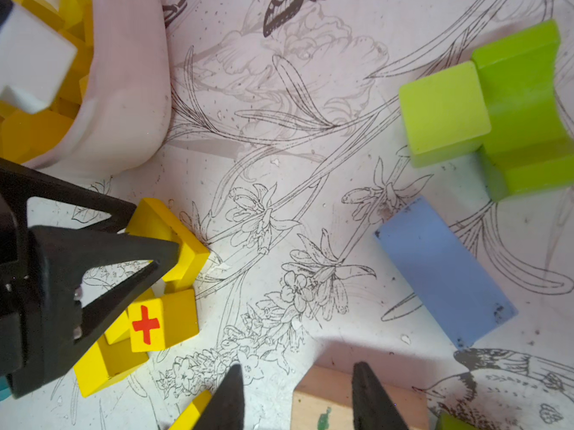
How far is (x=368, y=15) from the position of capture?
0.163 metres

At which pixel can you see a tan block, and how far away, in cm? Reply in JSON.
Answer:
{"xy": [324, 413], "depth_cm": 13.1}

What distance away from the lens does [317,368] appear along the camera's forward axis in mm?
159

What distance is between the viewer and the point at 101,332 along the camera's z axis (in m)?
0.151

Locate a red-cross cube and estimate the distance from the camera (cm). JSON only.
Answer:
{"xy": [146, 324], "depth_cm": 17.8}

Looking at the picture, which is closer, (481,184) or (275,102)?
(481,184)

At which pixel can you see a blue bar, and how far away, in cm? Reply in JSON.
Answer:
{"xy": [445, 272], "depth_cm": 12.7}

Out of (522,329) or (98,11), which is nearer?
(522,329)

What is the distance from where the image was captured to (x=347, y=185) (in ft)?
0.535

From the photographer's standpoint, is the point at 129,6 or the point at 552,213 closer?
the point at 552,213

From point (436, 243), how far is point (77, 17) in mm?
280

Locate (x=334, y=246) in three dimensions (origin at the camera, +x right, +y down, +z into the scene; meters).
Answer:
(0.027, 0.017, 0.164)

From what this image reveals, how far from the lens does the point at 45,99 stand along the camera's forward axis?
115mm

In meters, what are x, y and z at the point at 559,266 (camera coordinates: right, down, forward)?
(0.120, 0.021, 0.122)

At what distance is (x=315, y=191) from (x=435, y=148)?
0.229ft

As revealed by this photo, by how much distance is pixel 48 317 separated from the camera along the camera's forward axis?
0.120m

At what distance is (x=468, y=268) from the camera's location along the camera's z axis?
0.123 metres

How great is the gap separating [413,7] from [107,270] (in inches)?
10.67

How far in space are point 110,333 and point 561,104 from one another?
0.911 feet

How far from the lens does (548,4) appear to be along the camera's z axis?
12.9 cm
